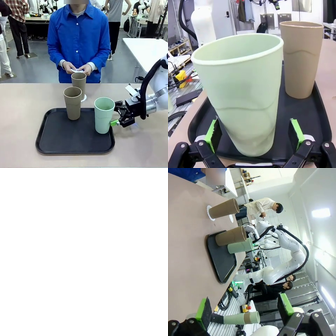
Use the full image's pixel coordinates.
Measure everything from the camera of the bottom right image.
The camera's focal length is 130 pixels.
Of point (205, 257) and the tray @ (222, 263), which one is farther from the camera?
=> The tray @ (222, 263), I'd say.
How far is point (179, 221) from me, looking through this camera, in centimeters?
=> Around 39.4 centimeters.
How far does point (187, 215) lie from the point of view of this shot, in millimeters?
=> About 451 millimeters from the camera.
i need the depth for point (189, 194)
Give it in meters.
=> The depth is 0.486 meters.
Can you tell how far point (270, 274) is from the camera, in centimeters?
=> The camera is 108.7 centimeters from point (270, 274).
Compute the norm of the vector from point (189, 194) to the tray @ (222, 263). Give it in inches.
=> I get 15.8 inches.
